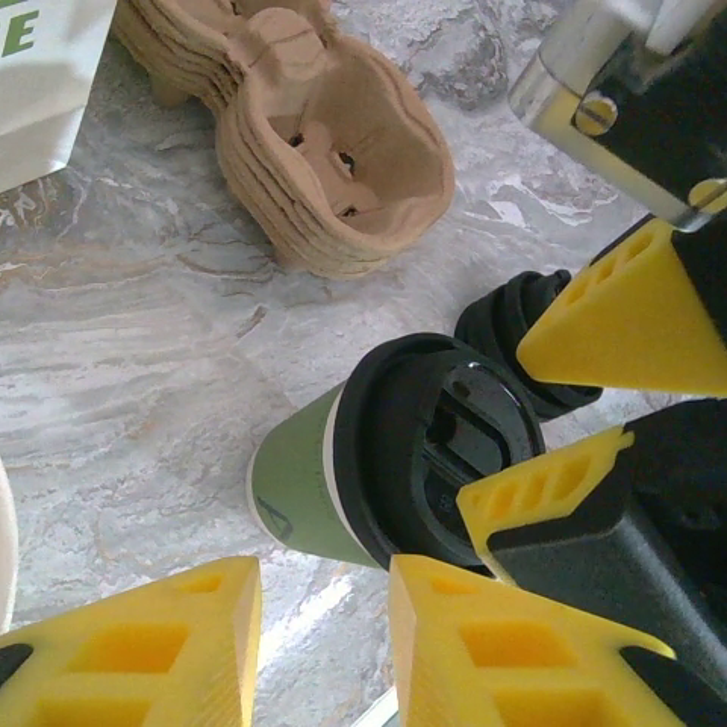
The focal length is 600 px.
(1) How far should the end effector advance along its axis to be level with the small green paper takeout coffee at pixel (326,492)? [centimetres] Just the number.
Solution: 9.1
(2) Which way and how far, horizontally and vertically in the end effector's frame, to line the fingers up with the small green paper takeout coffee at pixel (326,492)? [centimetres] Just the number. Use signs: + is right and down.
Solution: (0.1, 5.2)
